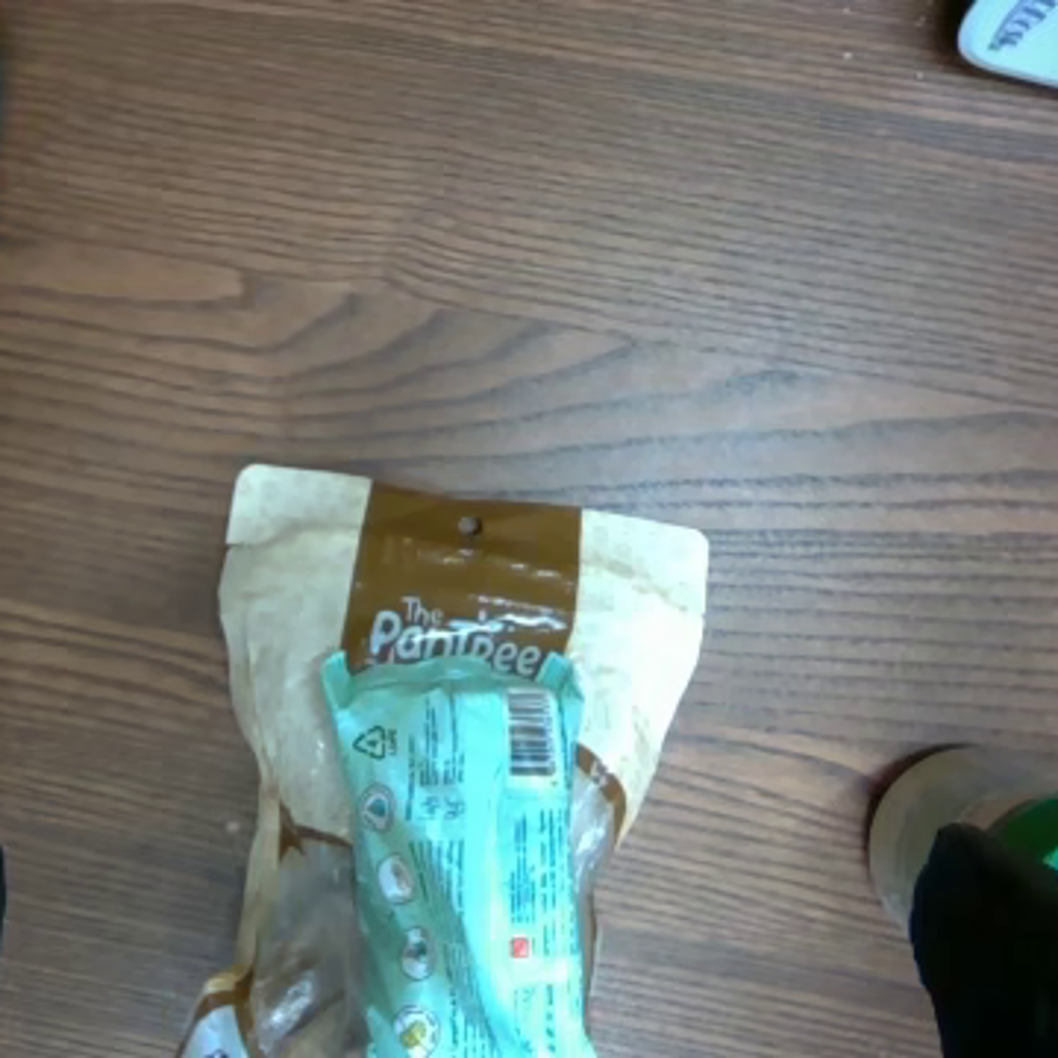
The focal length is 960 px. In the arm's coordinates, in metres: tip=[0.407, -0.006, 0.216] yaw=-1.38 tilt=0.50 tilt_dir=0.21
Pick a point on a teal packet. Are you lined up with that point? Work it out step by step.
Teal packet: at (459, 730)
Spot straight below the gripper: (447, 674)
Gap right in the image ≈ 0.003 m
Gap up in the image ≈ -0.015 m
Image right, in the arm's axes = (cos(yaw), sin(yaw)) = (cos(-1.38), sin(-1.38)) = (0.190, -0.982)
Image up, in the arm's axes = (-sin(yaw), cos(yaw)) = (0.982, 0.190)
Move = gap right · image right + gap up · image up = 0.003 · (0.190, -0.982) + (-0.015) · (0.982, 0.190) = (-0.014, -0.006) m
Target = tip + move = (0.407, -0.006) + (-0.014, -0.006) = (0.393, -0.012) m
Distance to move = √((-0.014)² + (-0.006)²) = 0.015 m
Lined up (within 0.02 m)? 0.015 < 0.02, so yes
